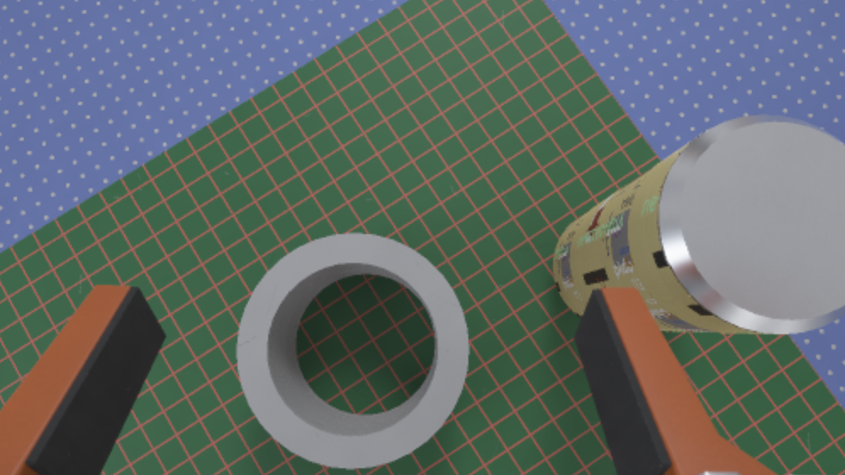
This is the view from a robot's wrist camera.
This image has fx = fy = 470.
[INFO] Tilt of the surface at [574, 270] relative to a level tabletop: 90 degrees
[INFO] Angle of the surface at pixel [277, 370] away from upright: 1 degree
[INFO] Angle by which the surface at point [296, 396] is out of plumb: 0 degrees
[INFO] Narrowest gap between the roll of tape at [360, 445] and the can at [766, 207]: 5.6 centimeters
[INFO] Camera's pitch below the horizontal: 79 degrees
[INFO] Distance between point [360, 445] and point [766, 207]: 16.9 centimeters
